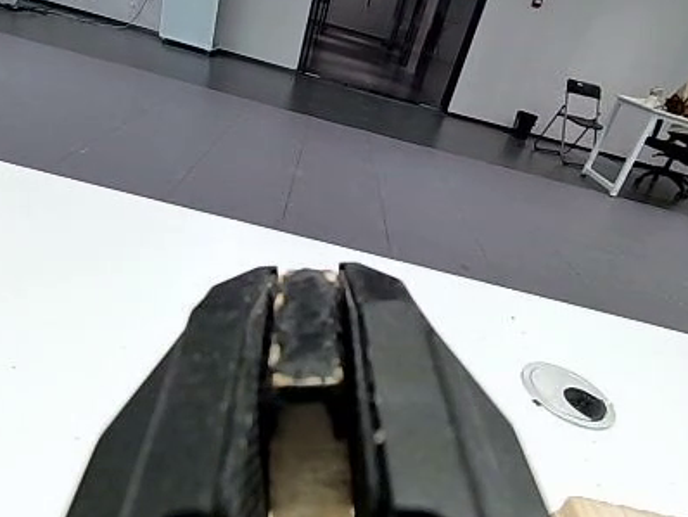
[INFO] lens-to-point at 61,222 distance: 370 mm
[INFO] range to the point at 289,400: 67 mm
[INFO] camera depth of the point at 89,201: 412 mm
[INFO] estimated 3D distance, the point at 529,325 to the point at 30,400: 344 mm
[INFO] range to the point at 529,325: 419 mm
